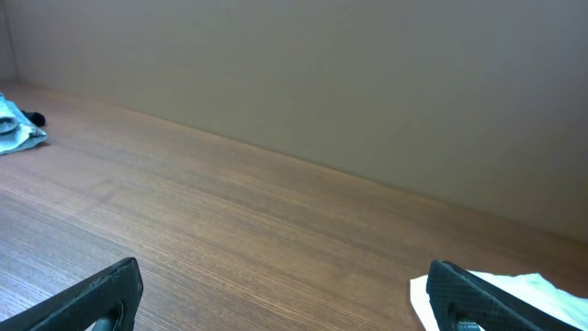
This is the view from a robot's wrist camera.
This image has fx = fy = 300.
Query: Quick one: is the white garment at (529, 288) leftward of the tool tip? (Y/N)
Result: N
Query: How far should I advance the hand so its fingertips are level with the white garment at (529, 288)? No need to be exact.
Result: Roughly 21 cm.
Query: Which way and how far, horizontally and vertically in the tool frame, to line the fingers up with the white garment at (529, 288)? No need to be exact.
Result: Right by 31 cm, down by 23 cm.
